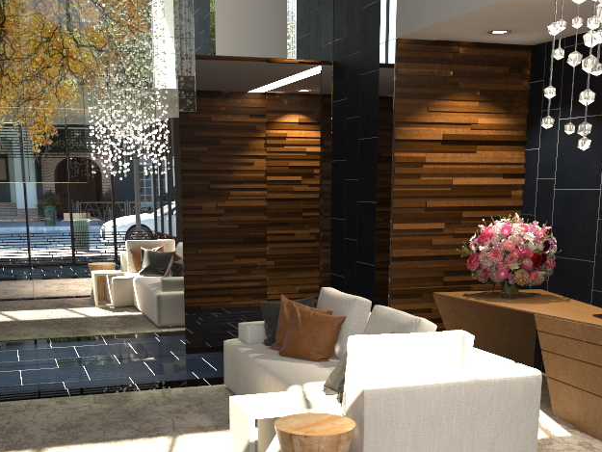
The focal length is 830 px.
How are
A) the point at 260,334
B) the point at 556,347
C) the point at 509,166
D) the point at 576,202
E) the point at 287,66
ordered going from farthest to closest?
the point at 287,66
the point at 509,166
the point at 576,202
the point at 260,334
the point at 556,347

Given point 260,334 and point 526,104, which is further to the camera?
point 526,104

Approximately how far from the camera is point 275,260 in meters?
11.5

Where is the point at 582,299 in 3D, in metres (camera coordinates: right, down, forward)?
(2.30, 0.61, 6.86)

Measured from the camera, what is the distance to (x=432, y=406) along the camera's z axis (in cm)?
413

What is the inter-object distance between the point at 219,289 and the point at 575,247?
5447 millimetres

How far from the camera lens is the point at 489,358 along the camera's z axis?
462 centimetres

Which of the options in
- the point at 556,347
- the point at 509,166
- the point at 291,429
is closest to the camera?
the point at 291,429

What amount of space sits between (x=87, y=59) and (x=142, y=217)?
165cm

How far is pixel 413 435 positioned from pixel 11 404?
3.47m

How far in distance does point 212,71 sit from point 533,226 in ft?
13.4

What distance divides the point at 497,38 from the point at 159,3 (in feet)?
9.02

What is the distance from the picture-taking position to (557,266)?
23.6ft

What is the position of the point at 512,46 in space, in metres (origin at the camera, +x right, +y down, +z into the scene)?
(1.81, -1.49, 7.54)

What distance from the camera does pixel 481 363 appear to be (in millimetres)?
4520

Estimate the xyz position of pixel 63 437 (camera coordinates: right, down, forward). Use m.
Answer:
(-1.58, 1.39, 5.33)

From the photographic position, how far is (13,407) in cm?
607

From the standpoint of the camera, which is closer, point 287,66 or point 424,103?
point 424,103

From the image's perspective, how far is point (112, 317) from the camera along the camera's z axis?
784 centimetres

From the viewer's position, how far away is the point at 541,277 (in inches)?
262

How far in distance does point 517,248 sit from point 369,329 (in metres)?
1.83

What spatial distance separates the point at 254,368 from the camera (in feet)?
19.1

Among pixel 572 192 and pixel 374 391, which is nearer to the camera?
pixel 374 391
